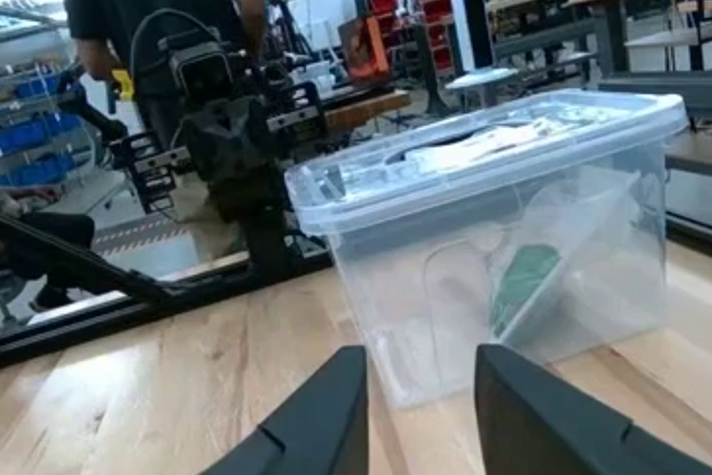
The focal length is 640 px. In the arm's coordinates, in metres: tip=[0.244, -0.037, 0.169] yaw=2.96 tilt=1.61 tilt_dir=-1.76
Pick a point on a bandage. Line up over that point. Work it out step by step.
Bandage: pixel (526, 289)
Spot straight below the gripper: below the picture
Error right in the picture ≈ 0.081 m
Error up in the picture ≈ 0.324 m
Picture right, in the arm's axes = (cos(yaw), sin(yaw)) = (cos(2.96), sin(2.96)) = (-0.984, 0.181)
Picture up, in the arm's axes = (-sin(yaw), cos(yaw)) = (-0.181, -0.984)
Move = error right · picture right + error up · picture up = 0.081 · (-0.984, 0.181) + 0.324 · (-0.181, -0.984) = (-0.138, -0.304) m
Target = tip + move = (0.244, -0.037) + (-0.138, -0.304) = (0.106, -0.341) m
Distance to move = √((-0.138)² + (-0.304)²) = 0.334 m
Lined up before moving (within 0.02 m)? 0.334 ≥ 0.02, so no
